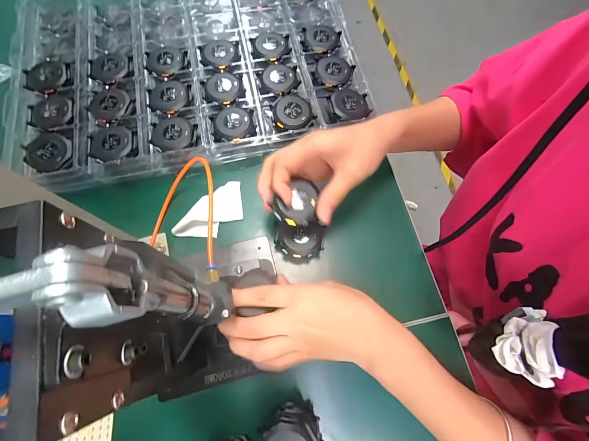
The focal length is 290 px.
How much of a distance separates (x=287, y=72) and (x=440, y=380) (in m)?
0.375

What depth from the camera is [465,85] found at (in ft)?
1.178

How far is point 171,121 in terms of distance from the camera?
351mm

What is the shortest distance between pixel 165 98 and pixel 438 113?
0.322 meters

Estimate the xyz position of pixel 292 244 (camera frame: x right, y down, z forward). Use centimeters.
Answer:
(-0.3, 2.7, 32.3)

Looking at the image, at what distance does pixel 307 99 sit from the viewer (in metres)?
0.369

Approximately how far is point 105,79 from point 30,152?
124 millimetres

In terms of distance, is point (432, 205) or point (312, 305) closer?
point (312, 305)

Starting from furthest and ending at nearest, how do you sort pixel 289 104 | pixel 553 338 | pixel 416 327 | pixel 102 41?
pixel 102 41 → pixel 289 104 → pixel 416 327 → pixel 553 338

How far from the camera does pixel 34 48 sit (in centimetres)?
40.6

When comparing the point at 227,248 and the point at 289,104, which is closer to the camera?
the point at 227,248

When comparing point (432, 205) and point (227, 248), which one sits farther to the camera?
point (432, 205)

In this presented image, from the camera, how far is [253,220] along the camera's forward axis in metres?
0.355

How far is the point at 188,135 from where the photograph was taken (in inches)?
13.65

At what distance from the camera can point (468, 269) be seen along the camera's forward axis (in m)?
0.363

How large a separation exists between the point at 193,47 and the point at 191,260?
0.292 meters

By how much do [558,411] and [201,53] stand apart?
0.541 metres

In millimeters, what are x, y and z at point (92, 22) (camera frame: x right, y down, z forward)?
(-288, -283, 413)

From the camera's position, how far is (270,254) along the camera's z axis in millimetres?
322

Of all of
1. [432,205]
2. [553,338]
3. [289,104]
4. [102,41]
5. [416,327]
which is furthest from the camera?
[432,205]

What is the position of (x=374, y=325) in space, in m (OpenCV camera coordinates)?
(0.069, 0.091, 0.252)

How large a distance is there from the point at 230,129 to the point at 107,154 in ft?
0.465

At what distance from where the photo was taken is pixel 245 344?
9.91 inches
